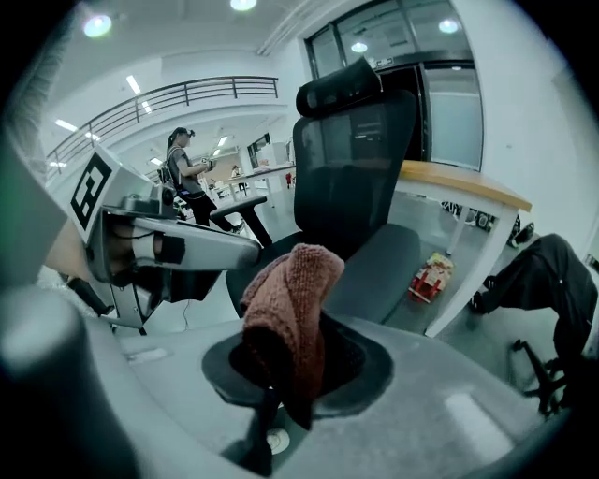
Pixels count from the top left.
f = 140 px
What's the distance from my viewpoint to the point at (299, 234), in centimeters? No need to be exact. 74
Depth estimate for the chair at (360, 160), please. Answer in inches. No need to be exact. 15
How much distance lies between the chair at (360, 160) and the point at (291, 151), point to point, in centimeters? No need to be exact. 372
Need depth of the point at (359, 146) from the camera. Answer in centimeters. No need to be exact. 38
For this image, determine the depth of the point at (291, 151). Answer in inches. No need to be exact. 133
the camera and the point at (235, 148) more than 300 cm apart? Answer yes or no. yes
